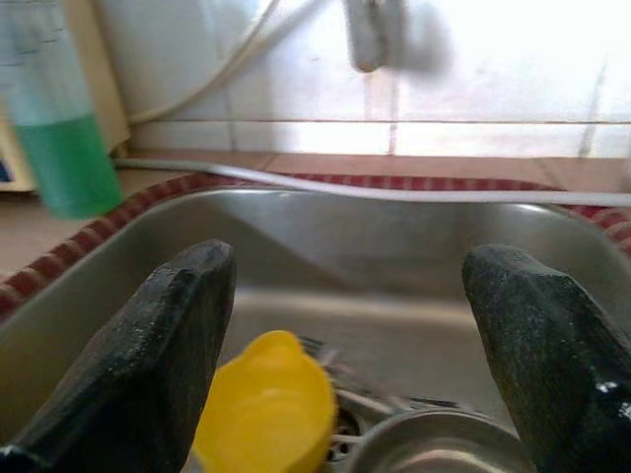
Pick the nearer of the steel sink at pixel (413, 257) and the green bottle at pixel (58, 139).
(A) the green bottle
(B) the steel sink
(A)
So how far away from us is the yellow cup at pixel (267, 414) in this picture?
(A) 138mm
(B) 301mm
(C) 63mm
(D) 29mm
(B)
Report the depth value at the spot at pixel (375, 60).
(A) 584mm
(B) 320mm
(B)
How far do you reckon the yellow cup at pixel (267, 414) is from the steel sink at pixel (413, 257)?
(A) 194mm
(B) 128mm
(A)
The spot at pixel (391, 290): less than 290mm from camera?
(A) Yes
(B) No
(B)
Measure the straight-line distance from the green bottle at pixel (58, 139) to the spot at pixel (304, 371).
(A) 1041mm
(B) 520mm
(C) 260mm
(C)
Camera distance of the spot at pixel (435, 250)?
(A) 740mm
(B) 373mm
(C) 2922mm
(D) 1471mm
(B)
